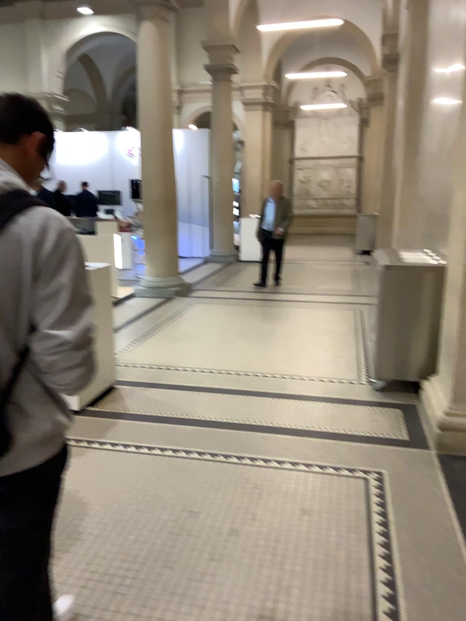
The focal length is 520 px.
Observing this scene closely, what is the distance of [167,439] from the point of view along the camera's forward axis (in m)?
3.30

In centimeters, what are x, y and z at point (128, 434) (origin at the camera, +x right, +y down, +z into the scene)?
(-68, 81, 336)

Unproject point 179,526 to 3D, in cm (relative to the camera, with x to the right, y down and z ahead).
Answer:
(-25, 102, 242)

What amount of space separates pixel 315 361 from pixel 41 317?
3.99 m

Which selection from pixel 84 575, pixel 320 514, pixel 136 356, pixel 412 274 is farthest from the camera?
pixel 136 356

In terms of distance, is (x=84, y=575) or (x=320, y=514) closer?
(x=84, y=575)

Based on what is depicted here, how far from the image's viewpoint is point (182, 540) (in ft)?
7.60

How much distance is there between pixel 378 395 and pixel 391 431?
2.14 feet

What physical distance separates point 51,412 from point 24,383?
0.32 feet

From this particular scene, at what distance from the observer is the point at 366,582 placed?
208 cm

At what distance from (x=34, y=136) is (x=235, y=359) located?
3810 mm

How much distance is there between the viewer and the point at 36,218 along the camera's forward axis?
1027 millimetres

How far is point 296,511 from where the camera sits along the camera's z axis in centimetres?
253

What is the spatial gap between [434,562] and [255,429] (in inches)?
58.3

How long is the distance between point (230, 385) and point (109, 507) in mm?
1822

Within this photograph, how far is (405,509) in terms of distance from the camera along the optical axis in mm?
2547

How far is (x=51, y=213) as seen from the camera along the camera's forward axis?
41.0 inches

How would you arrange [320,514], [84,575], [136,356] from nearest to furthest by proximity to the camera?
1. [84,575]
2. [320,514]
3. [136,356]

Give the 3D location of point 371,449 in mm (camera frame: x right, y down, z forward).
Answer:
(840, 857, 3164)

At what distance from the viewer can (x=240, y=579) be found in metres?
2.09

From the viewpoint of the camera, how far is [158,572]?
6.98 ft

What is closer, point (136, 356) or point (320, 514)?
point (320, 514)
